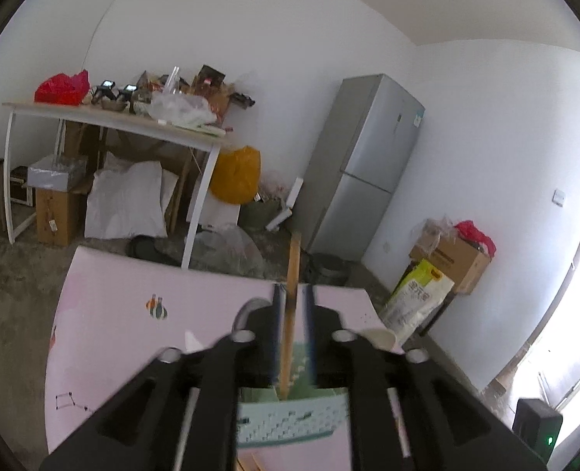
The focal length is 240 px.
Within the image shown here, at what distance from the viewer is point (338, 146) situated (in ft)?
6.074

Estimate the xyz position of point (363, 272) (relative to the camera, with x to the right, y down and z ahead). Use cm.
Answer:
(68.1, 34.7, 213.0)

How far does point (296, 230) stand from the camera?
2199mm

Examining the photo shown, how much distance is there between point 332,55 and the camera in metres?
1.786

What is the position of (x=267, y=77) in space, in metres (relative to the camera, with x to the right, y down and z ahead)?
(-0.203, -1.371, 1.745)

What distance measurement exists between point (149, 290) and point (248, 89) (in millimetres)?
1842

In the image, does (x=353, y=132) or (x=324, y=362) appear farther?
(x=353, y=132)

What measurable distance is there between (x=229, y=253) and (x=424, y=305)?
3.746 feet

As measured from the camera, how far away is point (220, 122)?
1.496 m

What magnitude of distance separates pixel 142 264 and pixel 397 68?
2877 mm

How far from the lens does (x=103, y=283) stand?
31.8 cm

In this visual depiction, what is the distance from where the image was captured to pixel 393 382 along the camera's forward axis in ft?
0.207

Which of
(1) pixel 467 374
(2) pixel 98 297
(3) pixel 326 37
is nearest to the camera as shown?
(2) pixel 98 297

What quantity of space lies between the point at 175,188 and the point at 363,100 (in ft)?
5.107

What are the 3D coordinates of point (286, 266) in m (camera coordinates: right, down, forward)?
(-0.026, 0.222, 1.705)

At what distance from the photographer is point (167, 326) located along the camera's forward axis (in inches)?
12.54

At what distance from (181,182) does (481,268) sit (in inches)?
79.48

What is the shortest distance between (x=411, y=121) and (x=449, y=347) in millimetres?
1842

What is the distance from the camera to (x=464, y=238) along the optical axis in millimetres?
1160

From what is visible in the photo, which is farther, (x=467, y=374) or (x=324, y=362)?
(x=467, y=374)

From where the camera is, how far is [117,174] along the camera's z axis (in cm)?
102.4

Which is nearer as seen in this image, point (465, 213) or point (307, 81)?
point (465, 213)

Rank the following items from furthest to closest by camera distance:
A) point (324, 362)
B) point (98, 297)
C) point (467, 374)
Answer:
point (467, 374) > point (98, 297) > point (324, 362)
